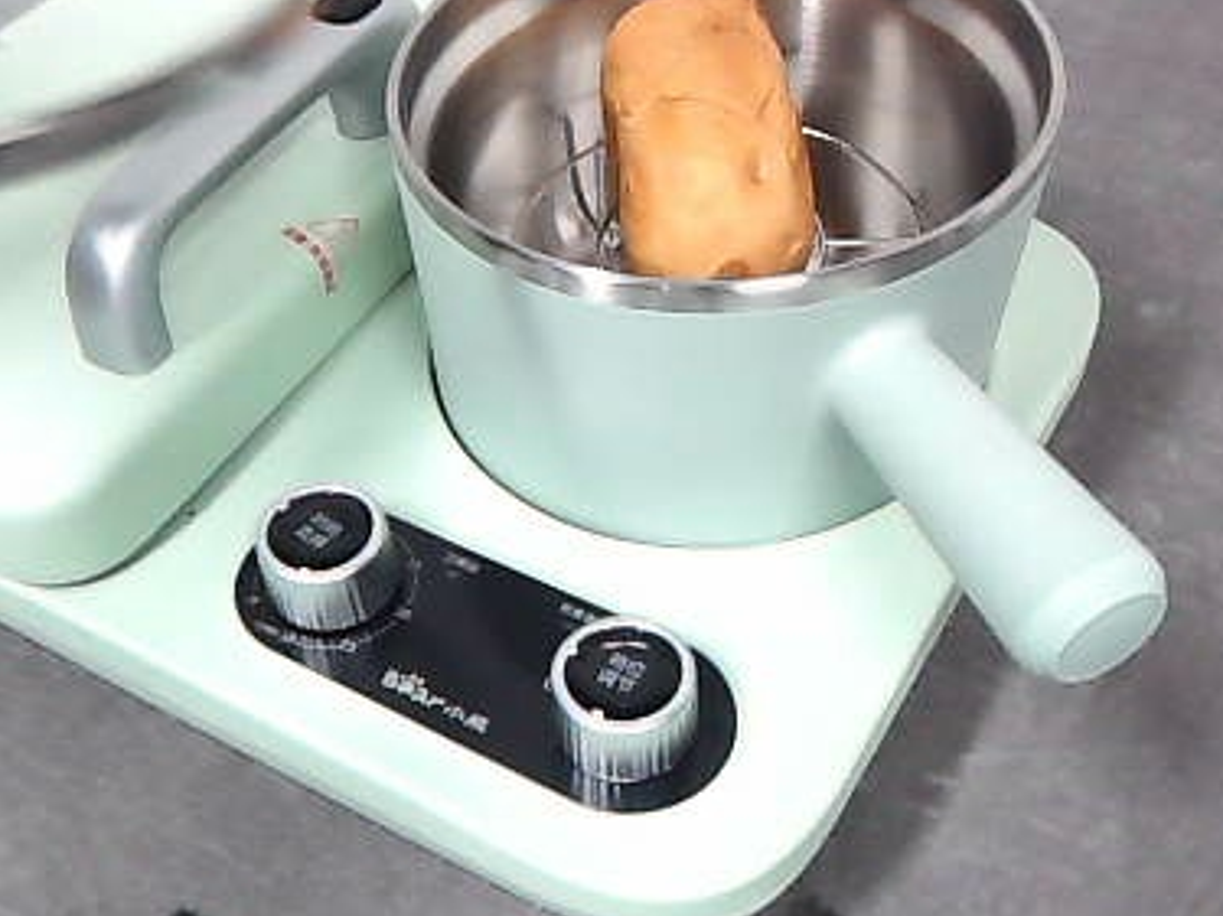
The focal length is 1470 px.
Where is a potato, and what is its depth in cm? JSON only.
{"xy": [709, 128], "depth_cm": 34.8}
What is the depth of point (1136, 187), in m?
0.53
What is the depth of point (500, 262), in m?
0.33
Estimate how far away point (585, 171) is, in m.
0.40
